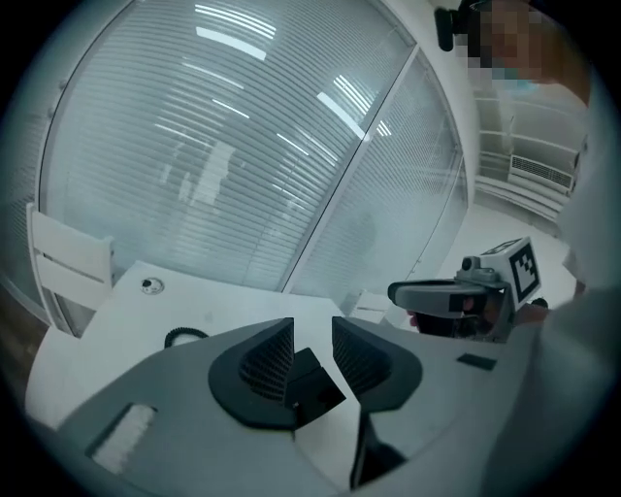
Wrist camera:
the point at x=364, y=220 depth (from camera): 0.644 metres.
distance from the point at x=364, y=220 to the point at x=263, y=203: 0.444 metres.
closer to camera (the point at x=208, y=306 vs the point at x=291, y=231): The point at x=208, y=306.
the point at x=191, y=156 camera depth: 0.285 metres.
